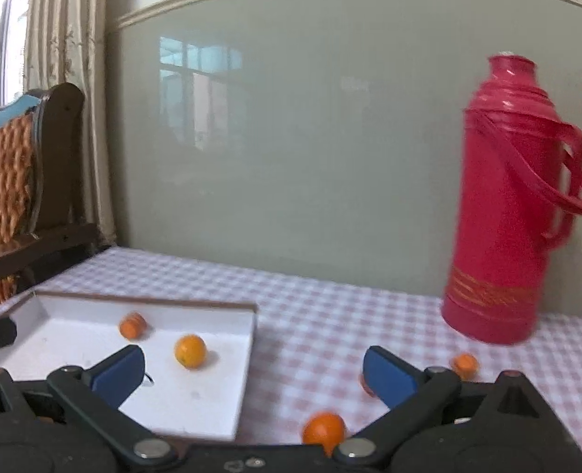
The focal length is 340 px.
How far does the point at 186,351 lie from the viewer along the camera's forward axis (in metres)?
0.33

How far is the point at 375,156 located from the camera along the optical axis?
54.0 cm

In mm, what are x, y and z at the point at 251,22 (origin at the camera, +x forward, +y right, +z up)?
(551, -62, 395)

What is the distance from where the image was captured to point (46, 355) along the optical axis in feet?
1.06

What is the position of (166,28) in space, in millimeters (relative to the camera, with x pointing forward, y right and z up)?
(609, -248, 446)

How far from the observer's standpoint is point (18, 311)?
1.161 feet

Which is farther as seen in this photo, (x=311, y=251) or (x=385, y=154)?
(x=311, y=251)

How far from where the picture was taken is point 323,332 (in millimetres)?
428

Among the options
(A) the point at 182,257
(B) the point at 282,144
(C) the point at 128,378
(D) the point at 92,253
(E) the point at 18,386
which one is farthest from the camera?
(D) the point at 92,253

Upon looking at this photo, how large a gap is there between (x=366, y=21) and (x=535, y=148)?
1.093 ft

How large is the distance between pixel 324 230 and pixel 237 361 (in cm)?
30.4

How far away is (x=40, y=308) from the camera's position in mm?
395

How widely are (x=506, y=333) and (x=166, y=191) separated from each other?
0.67 m

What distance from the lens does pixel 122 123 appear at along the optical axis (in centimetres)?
70.6

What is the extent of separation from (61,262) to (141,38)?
0.53 m

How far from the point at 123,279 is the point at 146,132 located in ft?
1.08

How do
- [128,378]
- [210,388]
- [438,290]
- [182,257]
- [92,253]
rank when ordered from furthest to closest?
[92,253], [182,257], [438,290], [210,388], [128,378]

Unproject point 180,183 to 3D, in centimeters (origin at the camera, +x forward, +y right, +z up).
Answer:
(68.6, -22.3, 11.0)

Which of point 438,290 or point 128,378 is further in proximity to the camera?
point 438,290

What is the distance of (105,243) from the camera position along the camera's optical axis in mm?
739

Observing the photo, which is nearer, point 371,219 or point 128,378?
point 128,378

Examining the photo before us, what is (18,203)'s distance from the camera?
58.7cm

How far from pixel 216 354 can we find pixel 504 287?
35.7 centimetres
